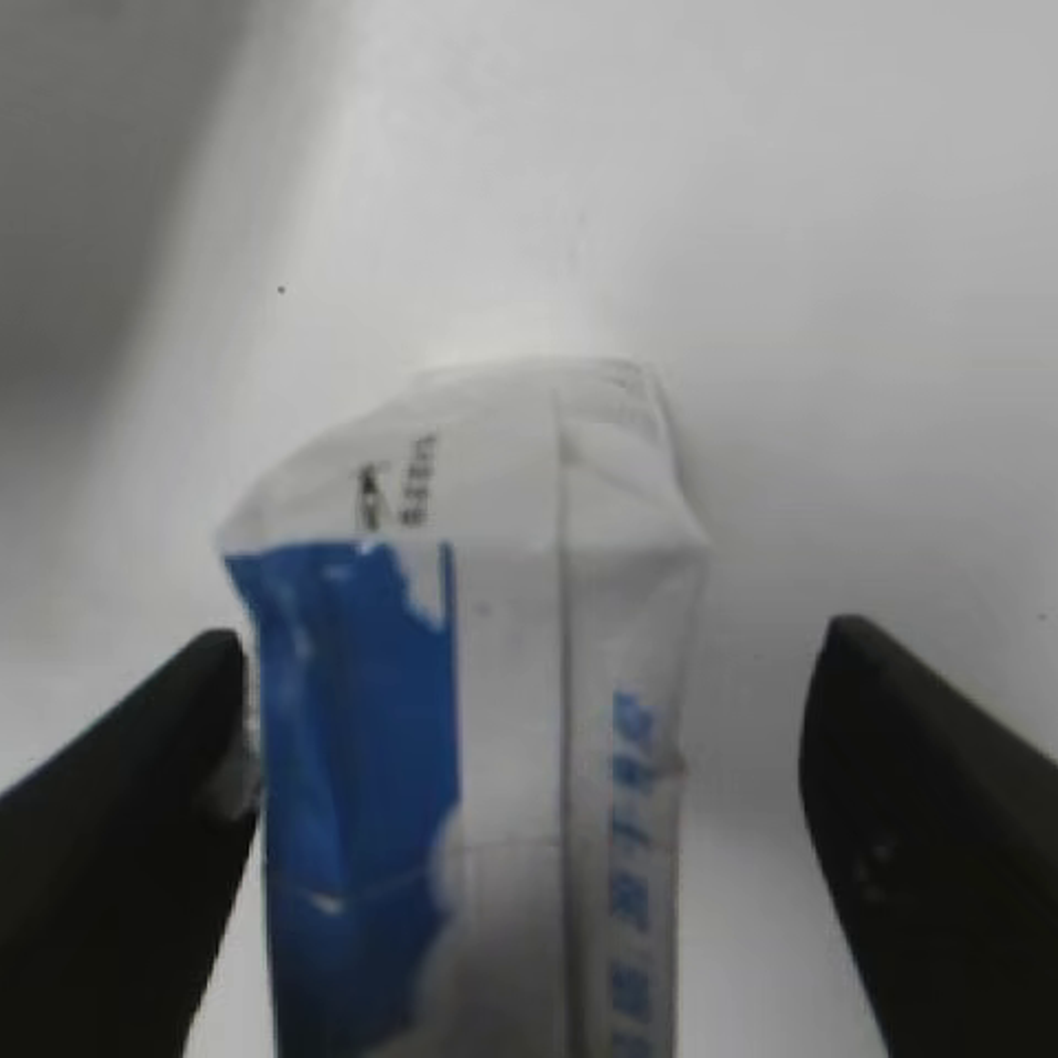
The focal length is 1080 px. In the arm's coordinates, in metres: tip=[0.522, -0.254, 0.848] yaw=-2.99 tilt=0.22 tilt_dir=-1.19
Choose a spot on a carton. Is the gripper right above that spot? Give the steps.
Carton: pixel (479, 730)
Spot straight below the gripper: (536, 715)
Offset right in the picture ~ -0.004 m
Offset up in the picture ~ 0.015 m
Picture right, in the arm's axes = (cos(yaw), sin(yaw)) = (cos(-2.99), sin(-2.99)) = (-0.989, -0.151)
Picture up, in the arm's axes = (-sin(yaw), cos(yaw)) = (0.151, -0.989)
Move = offset right * picture right + offset up * picture up = -0.004 * (-0.989, -0.151) + 0.015 * (0.151, -0.989) = (0.006, -0.014) m
New position = tip + move = (0.522, -0.254) + (0.006, -0.014) = (0.528, -0.268) m
Length of the move = sqrt(0.006**2 + (-0.014)**2) = 0.015 m
Lined up (within 0.02 m)? 0.015 < 0.02, so yes
